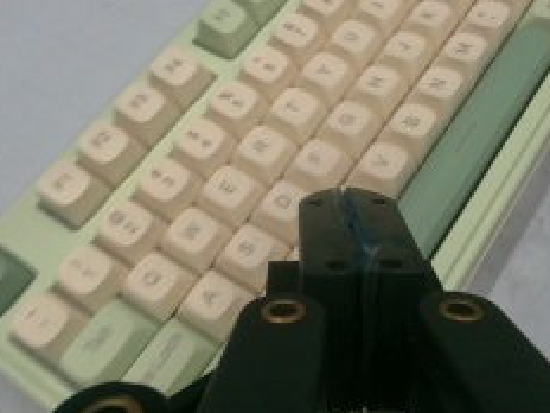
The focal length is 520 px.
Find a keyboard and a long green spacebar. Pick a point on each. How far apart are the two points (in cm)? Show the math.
Keyboard: pixel (387, 86), depth ≈ 17.8 cm
Long green spacebar: pixel (470, 141), depth ≈ 16.5 cm
Offset in the image plane ≈ 3.3 cm
Depth offset = 17.8 - 16.5 = 1.3 cm
Distance = √(offset in the image plane² + depth offset²) = √(3.3² + 1.3²) = 3.5 cm
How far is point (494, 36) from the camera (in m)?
0.185
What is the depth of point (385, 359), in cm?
8.7
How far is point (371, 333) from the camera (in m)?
0.086
